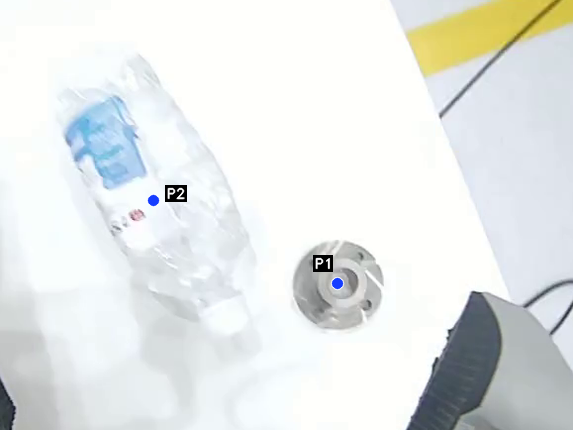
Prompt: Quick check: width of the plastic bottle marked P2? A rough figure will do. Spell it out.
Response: seventy-seven millimetres

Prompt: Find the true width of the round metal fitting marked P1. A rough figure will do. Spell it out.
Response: fifty-seven millimetres

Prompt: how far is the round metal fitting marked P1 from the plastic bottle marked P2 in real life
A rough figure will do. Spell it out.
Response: one hundred twenty-six millimetres

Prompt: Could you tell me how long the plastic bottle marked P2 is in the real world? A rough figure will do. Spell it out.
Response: two hundred eighteen millimetres

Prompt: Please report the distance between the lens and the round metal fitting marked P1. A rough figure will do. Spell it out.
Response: three hundred nine millimetres

